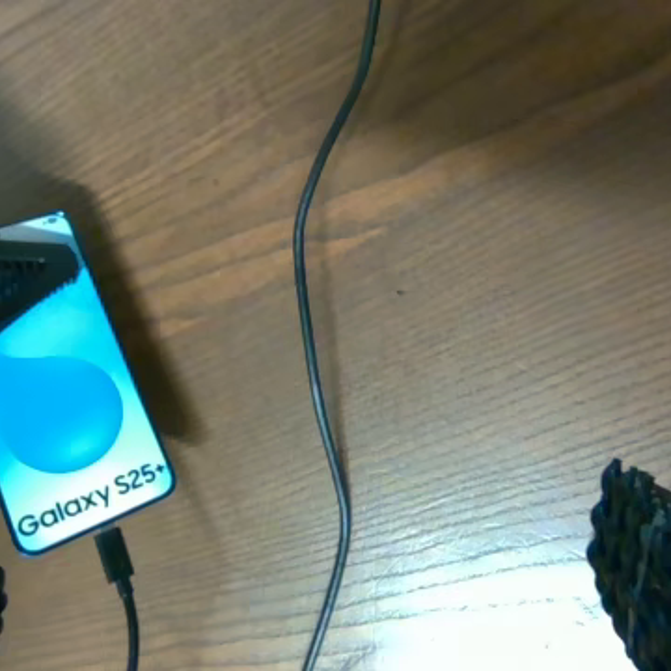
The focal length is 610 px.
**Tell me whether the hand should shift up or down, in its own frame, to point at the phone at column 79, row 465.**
down

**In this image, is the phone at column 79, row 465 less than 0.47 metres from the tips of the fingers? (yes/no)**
yes

